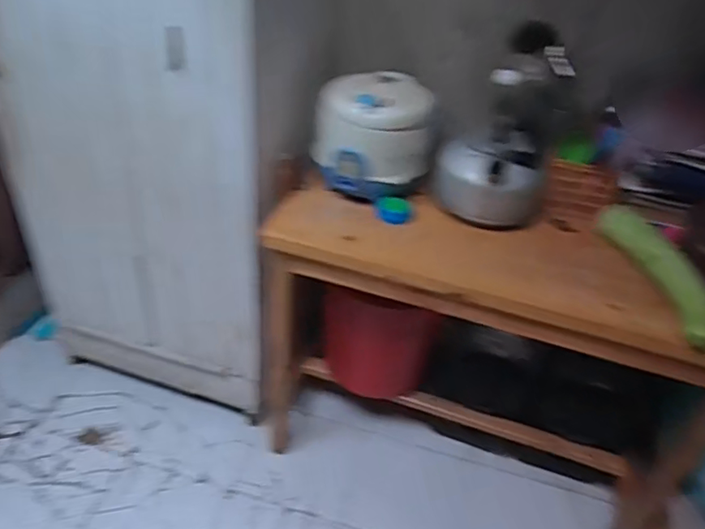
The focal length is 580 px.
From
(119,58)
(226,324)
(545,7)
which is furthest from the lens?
(226,324)

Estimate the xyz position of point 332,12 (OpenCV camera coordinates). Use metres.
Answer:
(-0.047, -0.588, 1.359)

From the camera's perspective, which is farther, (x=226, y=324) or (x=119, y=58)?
(x=226, y=324)

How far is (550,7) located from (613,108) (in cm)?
26.2

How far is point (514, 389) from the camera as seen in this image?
1.61m

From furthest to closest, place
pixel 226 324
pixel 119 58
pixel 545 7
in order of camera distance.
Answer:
pixel 226 324, pixel 545 7, pixel 119 58

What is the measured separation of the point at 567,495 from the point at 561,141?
970 millimetres

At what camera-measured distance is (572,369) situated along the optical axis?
59.77 inches

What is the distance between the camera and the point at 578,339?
1.13 m

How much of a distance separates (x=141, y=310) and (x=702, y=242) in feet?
4.50

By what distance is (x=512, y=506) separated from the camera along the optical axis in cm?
165.3

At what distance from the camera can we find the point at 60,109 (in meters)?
1.29

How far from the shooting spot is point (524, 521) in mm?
1640

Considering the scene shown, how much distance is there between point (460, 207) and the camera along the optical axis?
1270mm

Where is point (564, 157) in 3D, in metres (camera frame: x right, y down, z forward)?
(0.490, -0.247, 1.348)

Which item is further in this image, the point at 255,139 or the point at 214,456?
the point at 214,456

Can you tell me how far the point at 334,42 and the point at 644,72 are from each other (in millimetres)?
690

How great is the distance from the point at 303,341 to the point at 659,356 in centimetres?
97.4

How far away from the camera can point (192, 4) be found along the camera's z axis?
3.507ft

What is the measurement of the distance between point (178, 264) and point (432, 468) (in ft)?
3.00

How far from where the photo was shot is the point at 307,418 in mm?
1692

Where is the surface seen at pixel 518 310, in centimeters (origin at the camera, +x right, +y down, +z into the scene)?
(32.8, 9.0, 114.7)
